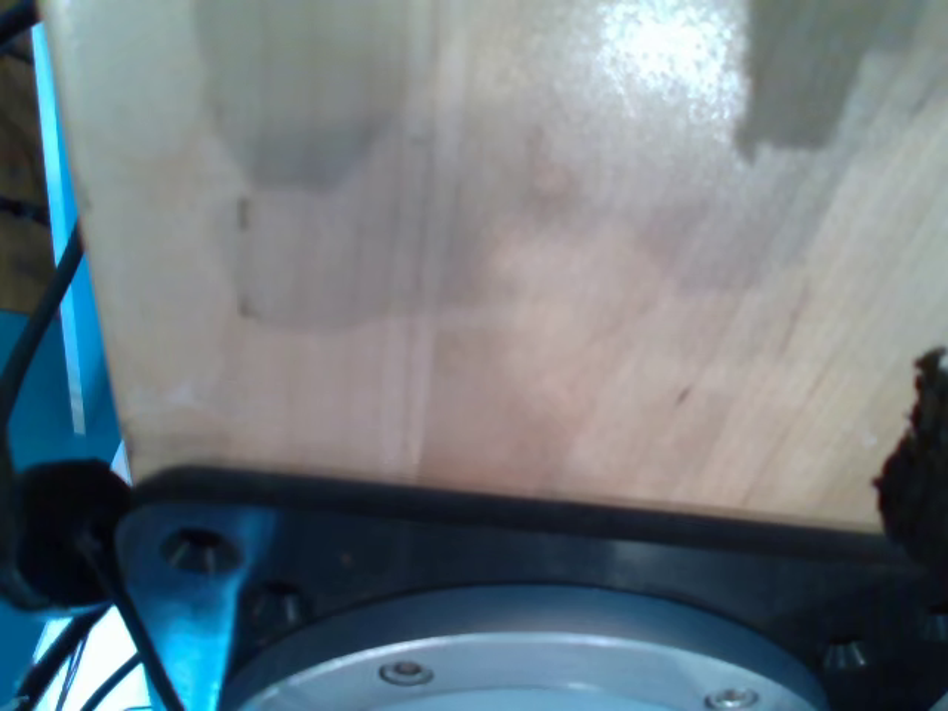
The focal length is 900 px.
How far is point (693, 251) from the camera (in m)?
0.108
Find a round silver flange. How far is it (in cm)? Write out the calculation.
Position in the image: (551, 648)
Opposite edges: (271, 648), (778, 648)
Size in pixels = 778 - 271 = 507 px
True size ≈ 8.3 cm
Distance = focal length · true size / size in pixels = 900 · 8.3 / 507 = 14.7 cm
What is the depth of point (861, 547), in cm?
14.3
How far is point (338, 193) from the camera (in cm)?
10.3
